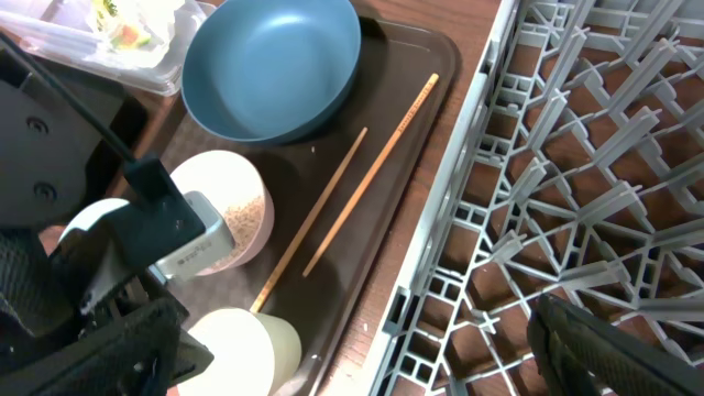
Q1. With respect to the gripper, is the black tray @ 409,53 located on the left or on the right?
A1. Right

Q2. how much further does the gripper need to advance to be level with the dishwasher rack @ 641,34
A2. 25.5 centimetres

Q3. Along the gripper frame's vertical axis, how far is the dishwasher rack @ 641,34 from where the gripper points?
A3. 7.1 centimetres up

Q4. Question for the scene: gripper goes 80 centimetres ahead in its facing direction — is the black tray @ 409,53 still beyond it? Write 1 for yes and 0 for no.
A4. 0

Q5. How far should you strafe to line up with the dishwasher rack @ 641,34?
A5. 24.3 centimetres to the right

